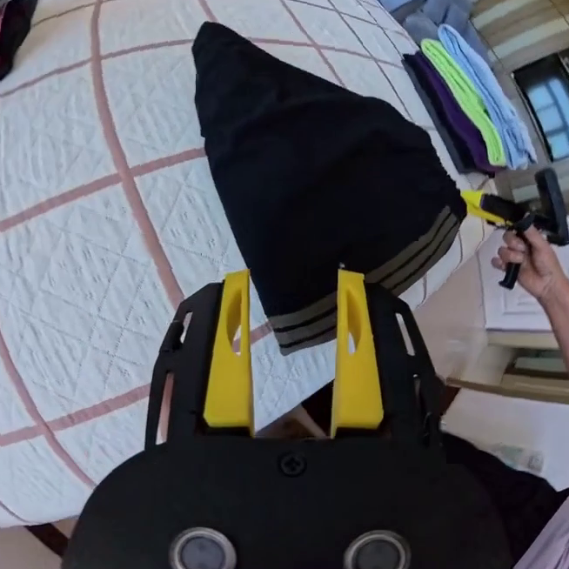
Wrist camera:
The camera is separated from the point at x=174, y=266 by 20.4 centimetres.
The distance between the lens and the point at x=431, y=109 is 44.5 centimetres.
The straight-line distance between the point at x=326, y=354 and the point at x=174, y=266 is 19.0 centimetres.
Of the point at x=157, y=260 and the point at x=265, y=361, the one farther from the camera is the point at x=265, y=361.
